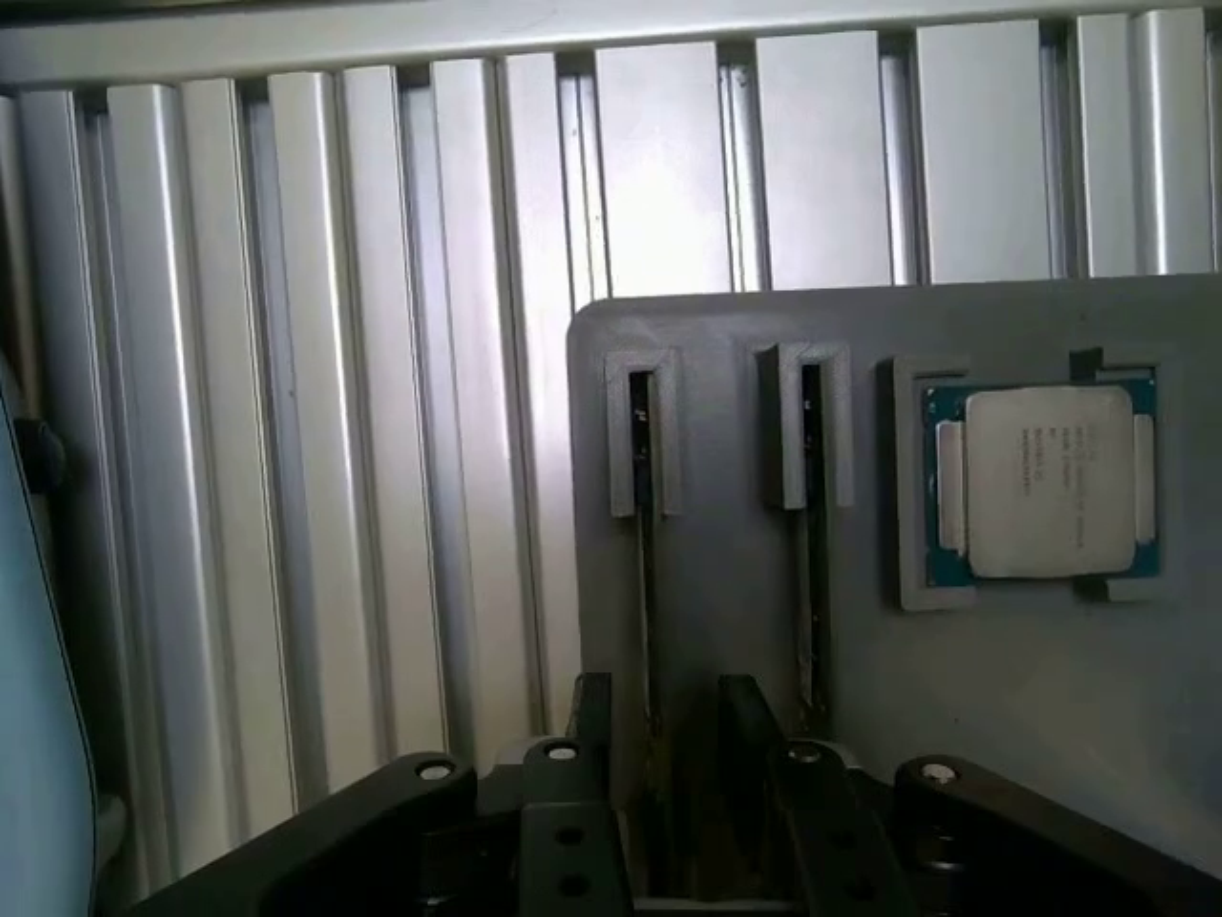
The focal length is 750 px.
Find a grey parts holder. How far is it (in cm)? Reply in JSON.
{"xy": [1075, 692], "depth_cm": 18.1}
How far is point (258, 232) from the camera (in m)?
0.19
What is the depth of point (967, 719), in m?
0.18
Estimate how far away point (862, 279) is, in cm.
18.5
